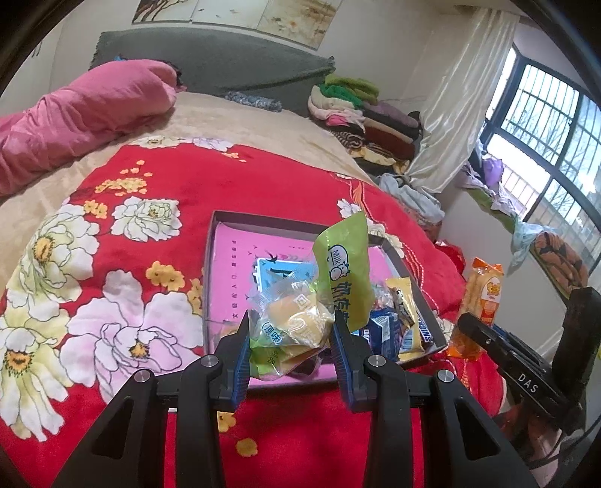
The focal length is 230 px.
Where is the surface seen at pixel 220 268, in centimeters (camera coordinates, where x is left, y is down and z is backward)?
(8.8, 1.3, -25.9)

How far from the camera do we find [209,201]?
0.35 meters

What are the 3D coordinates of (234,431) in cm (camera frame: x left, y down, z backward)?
(4.9, 13.7, -14.0)

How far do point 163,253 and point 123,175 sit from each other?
227 mm

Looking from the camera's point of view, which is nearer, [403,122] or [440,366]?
[440,366]

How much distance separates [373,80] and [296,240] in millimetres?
2237

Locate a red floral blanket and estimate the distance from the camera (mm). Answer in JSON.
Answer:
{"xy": [233, 180], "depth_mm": 424}

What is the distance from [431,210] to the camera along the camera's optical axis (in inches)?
51.50

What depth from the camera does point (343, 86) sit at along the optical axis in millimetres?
1405

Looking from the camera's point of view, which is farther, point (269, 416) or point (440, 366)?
point (440, 366)

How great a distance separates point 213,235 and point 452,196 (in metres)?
1.89

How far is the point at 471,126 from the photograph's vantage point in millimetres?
1101

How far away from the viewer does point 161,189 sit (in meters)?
0.32

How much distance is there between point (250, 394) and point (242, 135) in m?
0.77

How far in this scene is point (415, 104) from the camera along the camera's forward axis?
1.61 meters

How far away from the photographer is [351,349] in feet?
0.28

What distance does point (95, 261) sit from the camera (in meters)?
0.18

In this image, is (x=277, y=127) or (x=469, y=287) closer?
(x=469, y=287)

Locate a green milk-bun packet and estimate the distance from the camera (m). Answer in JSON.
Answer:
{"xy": [301, 312], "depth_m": 0.100}
